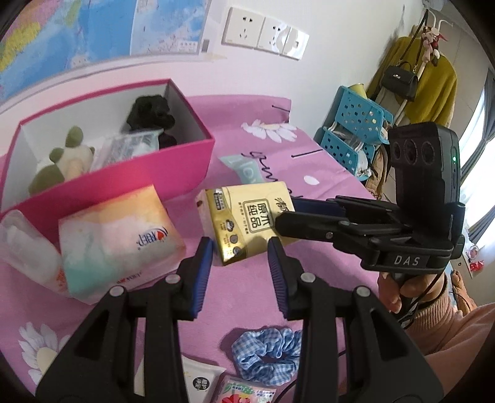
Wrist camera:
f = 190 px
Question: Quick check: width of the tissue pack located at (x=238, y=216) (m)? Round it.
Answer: About 0.05 metres.

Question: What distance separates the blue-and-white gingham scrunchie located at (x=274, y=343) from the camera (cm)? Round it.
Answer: That's 14 centimetres.

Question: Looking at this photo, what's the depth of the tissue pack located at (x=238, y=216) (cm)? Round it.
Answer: Around 12 centimetres.

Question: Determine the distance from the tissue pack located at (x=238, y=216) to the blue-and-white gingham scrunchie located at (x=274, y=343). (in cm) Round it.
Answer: Close to 14 centimetres.

